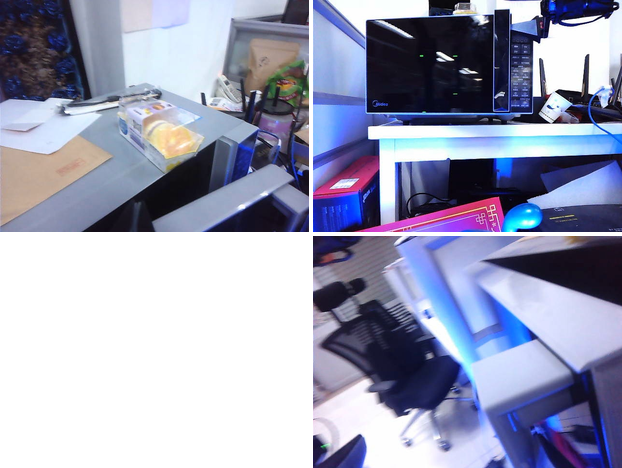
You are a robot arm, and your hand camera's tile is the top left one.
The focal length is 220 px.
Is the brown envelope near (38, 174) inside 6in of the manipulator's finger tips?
No
